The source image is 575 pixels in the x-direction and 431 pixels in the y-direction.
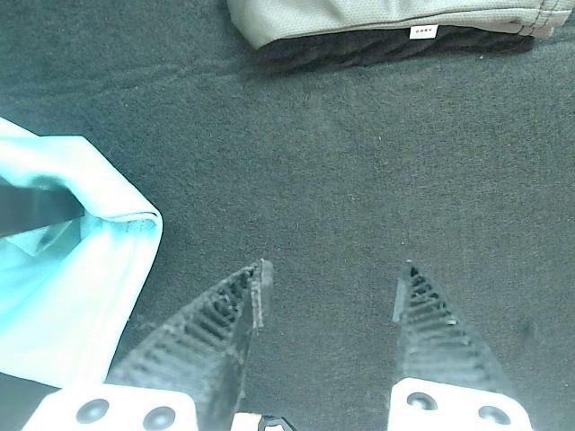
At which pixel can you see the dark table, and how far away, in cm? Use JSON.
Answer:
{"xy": [359, 153], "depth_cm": 23.6}

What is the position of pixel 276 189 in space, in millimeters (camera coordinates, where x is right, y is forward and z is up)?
(-4, 239, 12)

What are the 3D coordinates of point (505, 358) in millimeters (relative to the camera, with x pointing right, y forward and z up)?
(138, 254, -92)

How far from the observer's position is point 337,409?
259 millimetres

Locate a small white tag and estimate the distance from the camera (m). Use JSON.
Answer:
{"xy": [421, 32], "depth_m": 0.213}

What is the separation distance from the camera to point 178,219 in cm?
24.1

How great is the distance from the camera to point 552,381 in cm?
25.6

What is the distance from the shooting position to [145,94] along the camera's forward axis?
231 millimetres

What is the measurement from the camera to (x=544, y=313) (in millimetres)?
250

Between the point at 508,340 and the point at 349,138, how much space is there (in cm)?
15.9

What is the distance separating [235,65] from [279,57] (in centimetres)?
2.5

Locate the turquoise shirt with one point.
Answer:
(64, 270)

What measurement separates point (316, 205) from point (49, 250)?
15.6 cm

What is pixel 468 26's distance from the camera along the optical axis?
0.202 metres

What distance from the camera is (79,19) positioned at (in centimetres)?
22.5

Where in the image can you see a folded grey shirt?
[378, 13]

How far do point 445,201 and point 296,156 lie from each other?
92 millimetres

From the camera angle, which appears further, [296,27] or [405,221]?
[405,221]

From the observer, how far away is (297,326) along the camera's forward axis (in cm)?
25.2

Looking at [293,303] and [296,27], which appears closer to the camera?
[296,27]
